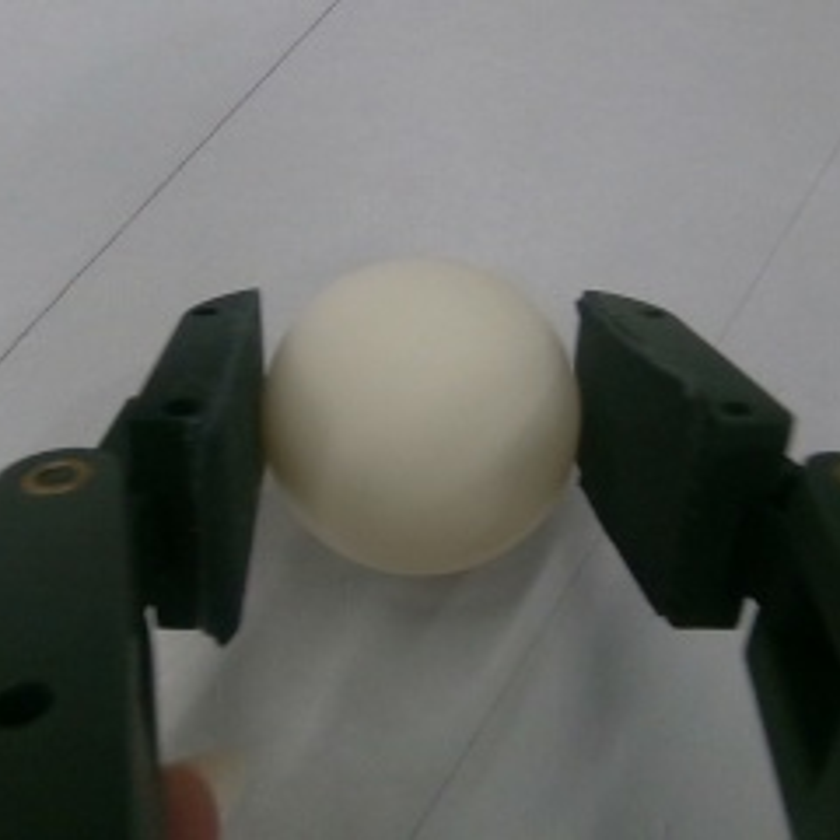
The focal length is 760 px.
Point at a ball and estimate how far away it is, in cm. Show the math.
Position in the image: (418, 397)
Edges: (264, 416), (579, 416)
Span in pixels = 579 − 264 = 315 px
Physical span ≈ 4.1 cm
Distance = focal length × physical span / span in pixels = 760 × 4.1 / 315 = 9.9 cm
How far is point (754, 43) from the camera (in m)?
0.145
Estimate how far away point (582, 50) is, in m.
0.142
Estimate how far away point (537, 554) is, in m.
0.114
